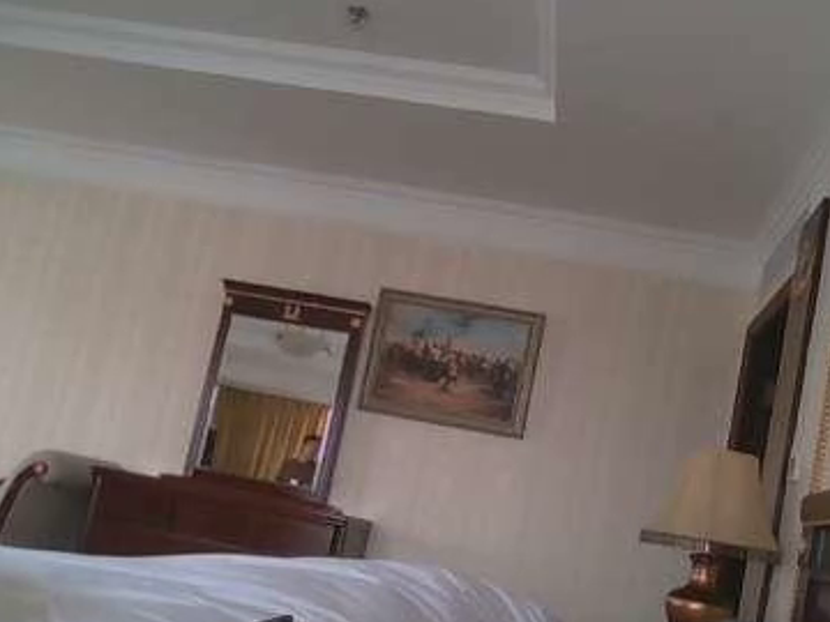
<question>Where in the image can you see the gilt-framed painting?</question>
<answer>column 448, row 358</answer>
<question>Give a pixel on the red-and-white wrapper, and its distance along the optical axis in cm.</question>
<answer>not in this picture</answer>
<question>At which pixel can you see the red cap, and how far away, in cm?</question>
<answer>not in frame</answer>
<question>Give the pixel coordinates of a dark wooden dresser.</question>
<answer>column 224, row 521</answer>
